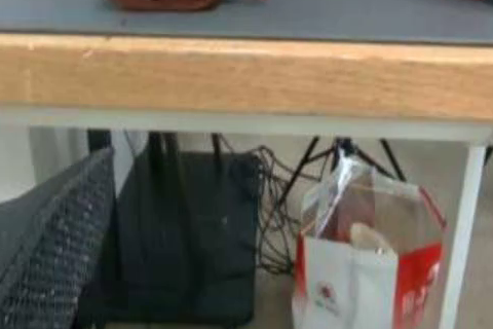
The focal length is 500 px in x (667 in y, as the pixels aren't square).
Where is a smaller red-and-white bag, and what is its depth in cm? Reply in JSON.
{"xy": [364, 305], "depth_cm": 100.7}
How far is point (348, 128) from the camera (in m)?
0.24
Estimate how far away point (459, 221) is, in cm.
93.8
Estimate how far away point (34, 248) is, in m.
0.08
